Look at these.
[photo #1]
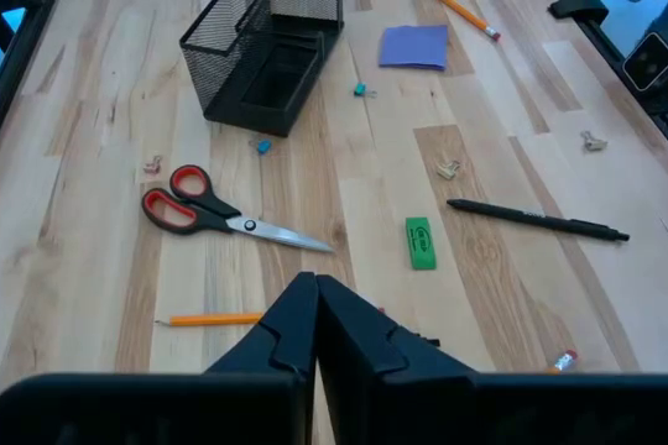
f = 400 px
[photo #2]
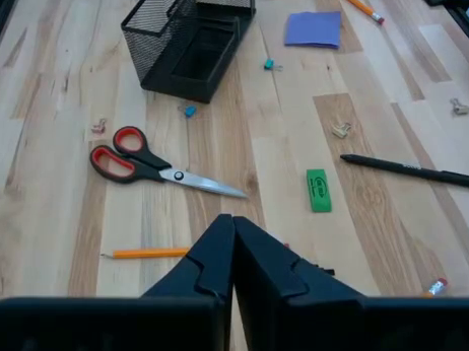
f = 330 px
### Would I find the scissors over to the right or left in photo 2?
Left.

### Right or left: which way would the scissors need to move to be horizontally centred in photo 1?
Right.

